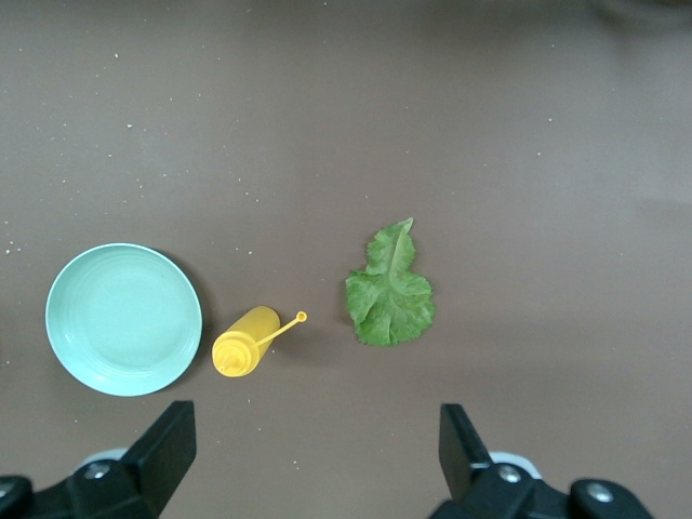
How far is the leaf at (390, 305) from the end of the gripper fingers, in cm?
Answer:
37.7 cm away.
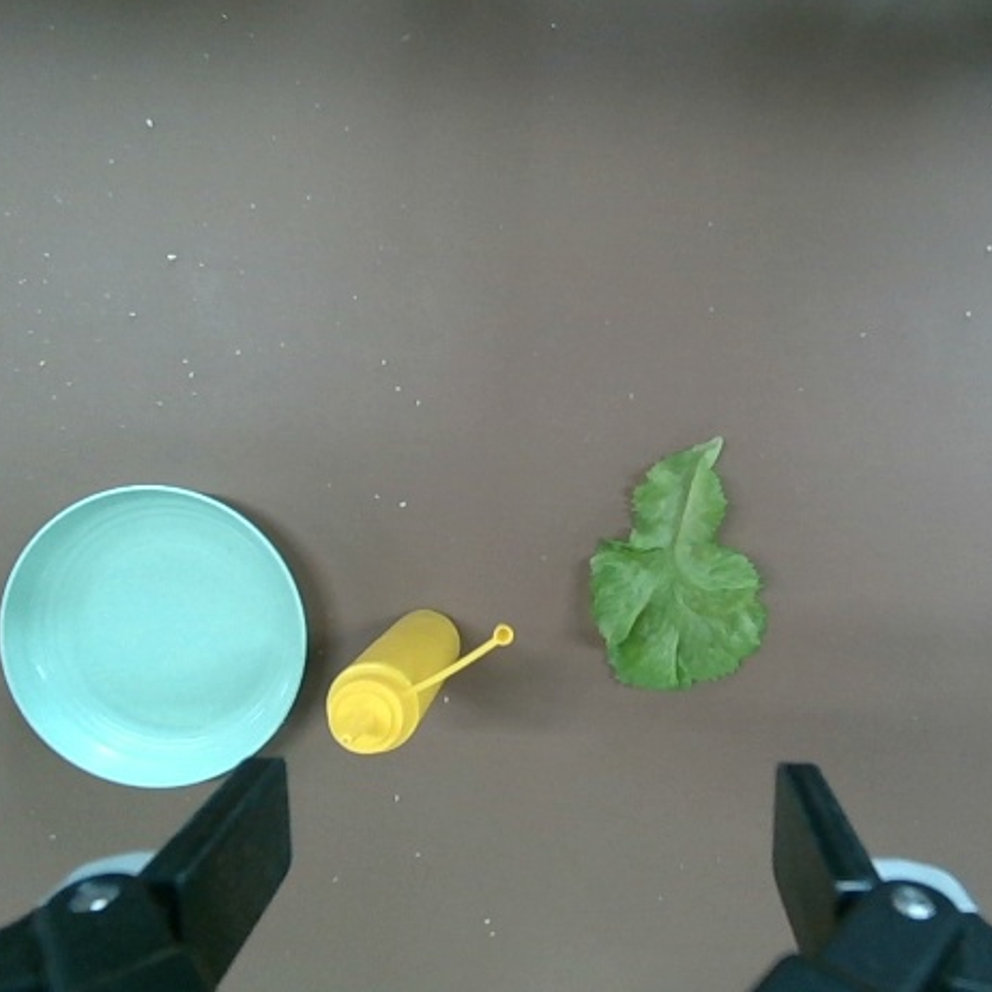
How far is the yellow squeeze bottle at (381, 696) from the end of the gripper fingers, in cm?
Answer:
26.3 cm away.
